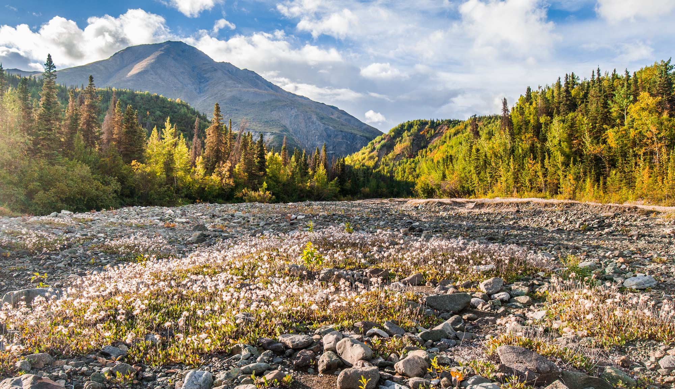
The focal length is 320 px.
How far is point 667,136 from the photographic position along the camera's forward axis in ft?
133

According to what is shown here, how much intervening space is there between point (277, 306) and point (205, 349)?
163 centimetres

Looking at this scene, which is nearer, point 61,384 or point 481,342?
point 61,384

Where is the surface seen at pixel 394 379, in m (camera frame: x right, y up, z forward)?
(0.77, -2.49, 4.37)

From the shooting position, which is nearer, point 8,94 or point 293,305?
point 293,305

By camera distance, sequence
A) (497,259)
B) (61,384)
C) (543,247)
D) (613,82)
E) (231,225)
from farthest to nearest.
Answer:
(613,82)
(231,225)
(543,247)
(497,259)
(61,384)

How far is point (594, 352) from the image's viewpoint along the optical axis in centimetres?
502

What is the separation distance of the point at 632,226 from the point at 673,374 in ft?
77.9

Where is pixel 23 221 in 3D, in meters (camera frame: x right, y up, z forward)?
(-16.86, -1.42, 17.41)

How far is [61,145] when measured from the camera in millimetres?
36188

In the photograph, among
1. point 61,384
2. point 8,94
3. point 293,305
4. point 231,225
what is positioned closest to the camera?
point 61,384

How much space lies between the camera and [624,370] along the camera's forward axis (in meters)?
4.65

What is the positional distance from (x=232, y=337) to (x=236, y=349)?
1.42 ft

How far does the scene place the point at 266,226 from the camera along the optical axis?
69.2ft

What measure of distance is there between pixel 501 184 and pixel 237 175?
158 feet

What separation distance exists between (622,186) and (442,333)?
4482cm

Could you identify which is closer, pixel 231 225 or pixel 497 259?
pixel 497 259

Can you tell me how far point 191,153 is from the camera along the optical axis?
75.3m

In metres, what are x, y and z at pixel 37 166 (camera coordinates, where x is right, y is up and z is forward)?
(-24.03, 2.23, 26.02)

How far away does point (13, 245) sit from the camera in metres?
12.3

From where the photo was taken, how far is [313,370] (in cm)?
475

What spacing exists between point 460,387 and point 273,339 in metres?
2.99

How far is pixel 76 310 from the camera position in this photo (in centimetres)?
647
